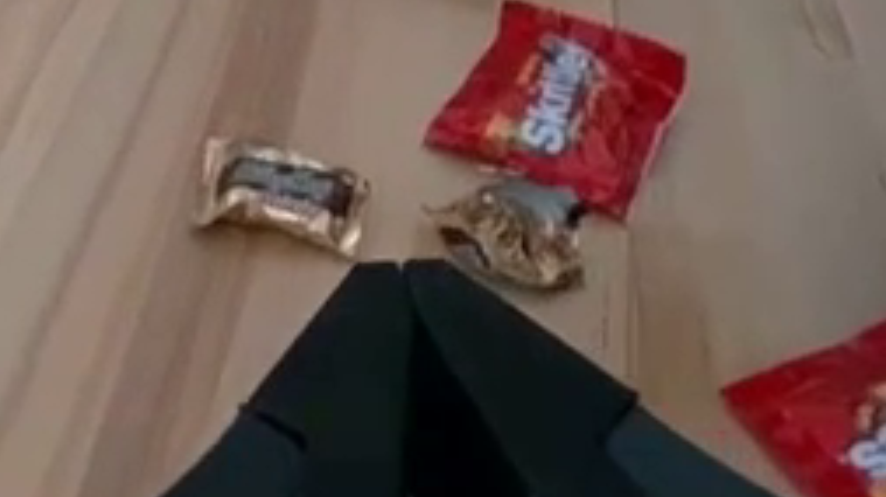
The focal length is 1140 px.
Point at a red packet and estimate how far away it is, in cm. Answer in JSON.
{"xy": [562, 106], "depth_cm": 37.8}
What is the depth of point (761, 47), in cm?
43.1
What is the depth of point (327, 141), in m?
0.374
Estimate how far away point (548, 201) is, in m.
0.339
